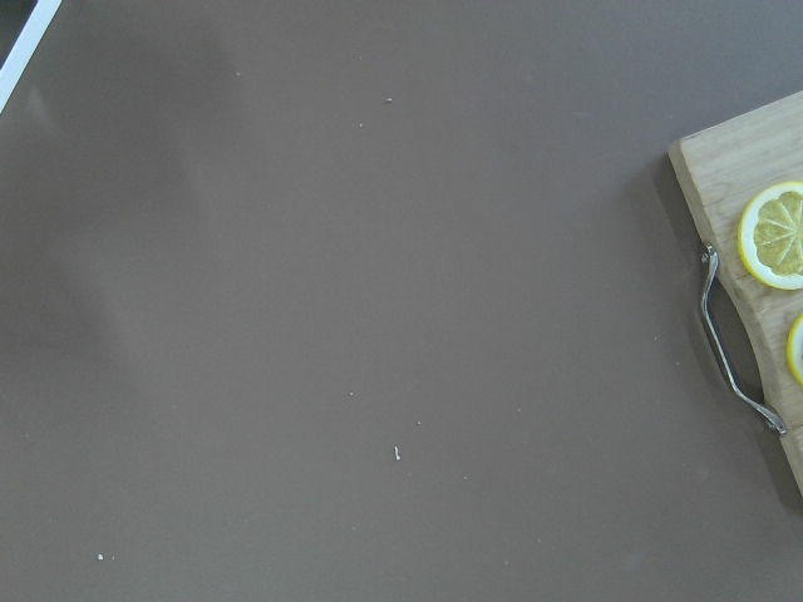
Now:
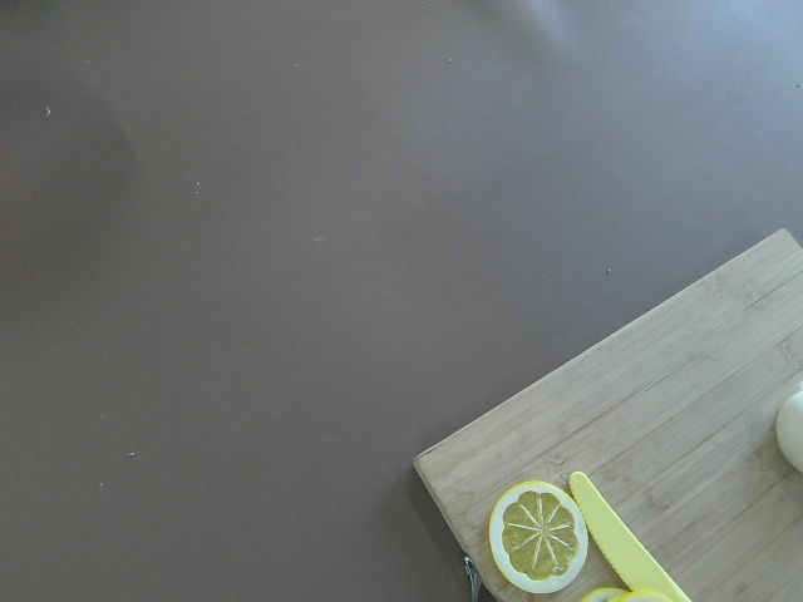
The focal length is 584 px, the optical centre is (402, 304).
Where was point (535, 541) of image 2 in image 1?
[786, 239]
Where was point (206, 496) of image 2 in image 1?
[458, 149]
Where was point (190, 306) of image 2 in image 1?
out of view
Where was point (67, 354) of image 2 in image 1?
out of view
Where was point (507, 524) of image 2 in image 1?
[762, 220]
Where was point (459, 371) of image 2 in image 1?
[734, 62]
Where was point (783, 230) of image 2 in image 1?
out of view
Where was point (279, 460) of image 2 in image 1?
[530, 127]
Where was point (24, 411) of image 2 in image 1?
[289, 43]
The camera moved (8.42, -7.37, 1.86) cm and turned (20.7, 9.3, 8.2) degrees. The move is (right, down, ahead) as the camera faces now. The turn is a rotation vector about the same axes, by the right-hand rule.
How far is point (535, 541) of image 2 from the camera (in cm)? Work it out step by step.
In image 1: (786, 239)
Lens distortion: small
Without the rotation = (786, 239) rotated by (-20.7, -9.3, -8.2) degrees = (668, 405)
Parallax in y = 405 - 541 = -136 px
Pixels from centre = 405 - 304 = 101 px
Depth = (focal length * move down - pixels from centre * move ahead) / parallax = (584 * (-7.37) - 101 * 1.86) / (-136) = (-4304.08 - 187.86) / (-136) = -4491.94 / (-136) = 33.0 cm
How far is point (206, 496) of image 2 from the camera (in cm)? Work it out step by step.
In image 1: (458, 149)
Lens distortion: small
Without the rotation = (458, 149) rotated by (-20.7, -9.3, -8.2) degrees = (355, 364)
Parallax in x = 355 - 206 = 149 px
Pixels from centre = 355 - 402 = -47 px
Depth = (focal length * move right - pixels from centre * move ahead) / parallax = (584 * 8.42 - (-47) * 1.86) / 149 = (4917.28 - (-87.42)) / 149 = 5004.7 / 149 = 33.6 cm
